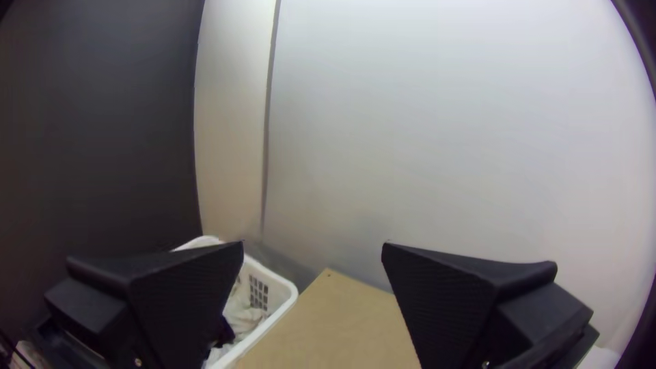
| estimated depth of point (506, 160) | 43.1 centimeters |
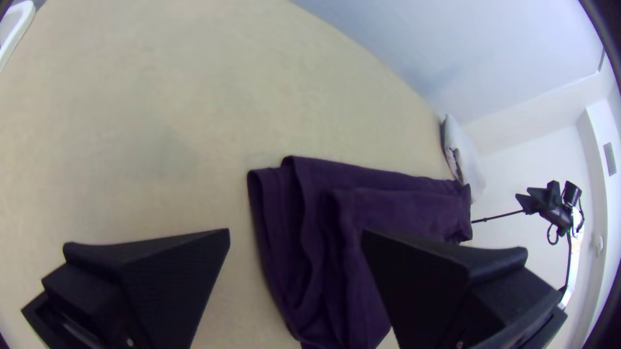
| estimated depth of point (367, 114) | 30.8 centimeters |
